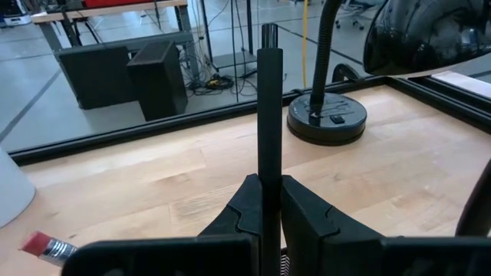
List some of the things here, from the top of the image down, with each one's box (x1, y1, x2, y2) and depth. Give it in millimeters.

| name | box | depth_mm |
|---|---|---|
| black desk lamp | [288, 0, 491, 146] | 249 |
| wooden workbench | [31, 0, 187, 24] | 1948 |
| black computer tower | [127, 41, 188, 121] | 1689 |
| wooden workbench | [0, 86, 491, 276] | 328 |
| white cylindrical object | [0, 148, 35, 228] | 299 |

